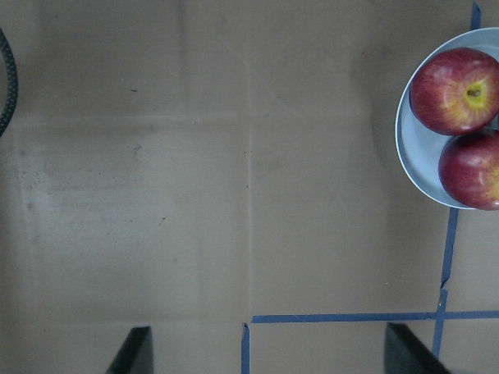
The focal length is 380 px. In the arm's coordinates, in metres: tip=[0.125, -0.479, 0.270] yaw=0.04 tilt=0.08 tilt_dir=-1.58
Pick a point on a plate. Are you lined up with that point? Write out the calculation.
Plate: at (419, 145)
Where the gripper would land: (250, 206)
Gap right in the image ≈ 0.182 m
Gap up in the image ≈ 0.066 m
Image right, in the arm's axes = (cos(yaw), sin(yaw)) = (cos(0.04), sin(0.04)) = (0.999, 0.040)
Image up, in the arm's axes = (-sin(yaw), cos(yaw)) = (-0.040, 0.999)
Move = gap right * image right + gap up * image up = 0.182 * (0.999, 0.040) + 0.066 * (-0.040, 0.999) = (0.179, 0.073) m
New position = tip + move = (0.125, -0.479) + (0.179, 0.073) = (0.304, -0.406) m
Length of the move = sqrt(0.179^2 + 0.073^2) = 0.193 m
Lined up (within 0.02 m)? 0.193 >= 0.02, so no
